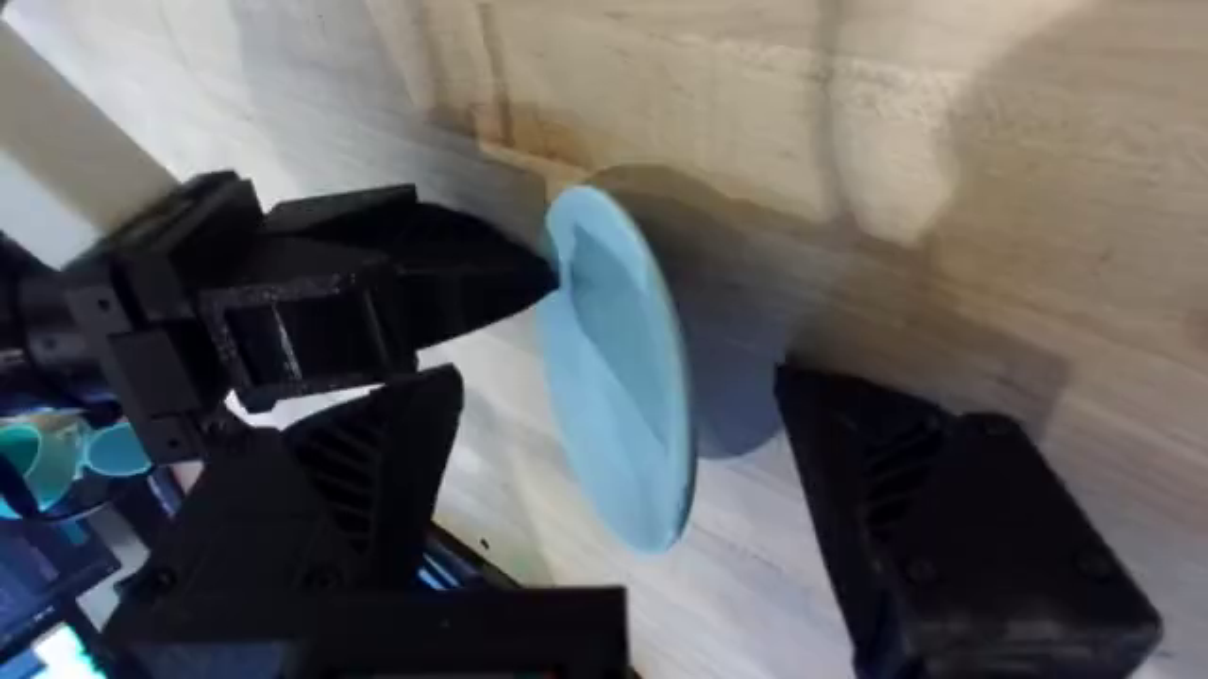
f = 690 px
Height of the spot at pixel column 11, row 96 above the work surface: 11 centimetres
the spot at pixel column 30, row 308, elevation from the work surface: 13 centimetres
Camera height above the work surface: 16 centimetres
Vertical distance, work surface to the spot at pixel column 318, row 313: 8 centimetres
